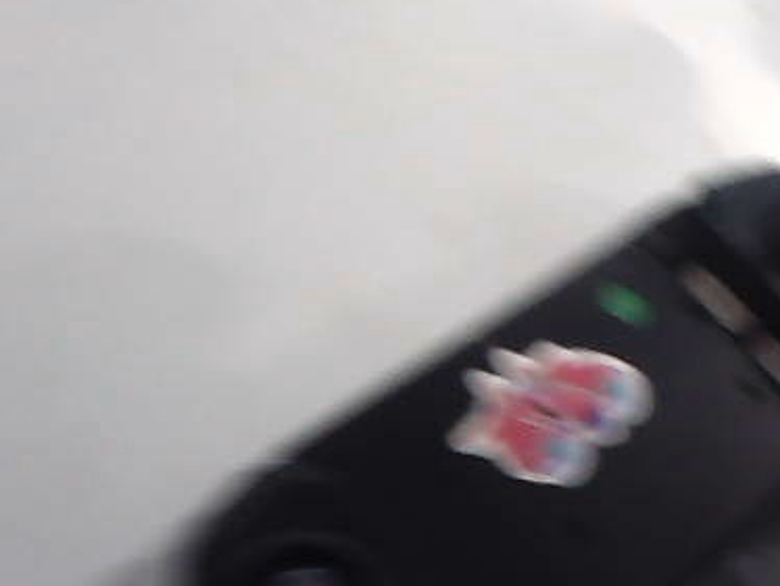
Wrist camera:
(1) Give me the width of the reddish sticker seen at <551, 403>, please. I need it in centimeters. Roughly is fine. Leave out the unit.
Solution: 4
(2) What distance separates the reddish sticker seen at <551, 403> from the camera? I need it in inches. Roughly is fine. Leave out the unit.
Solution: 9
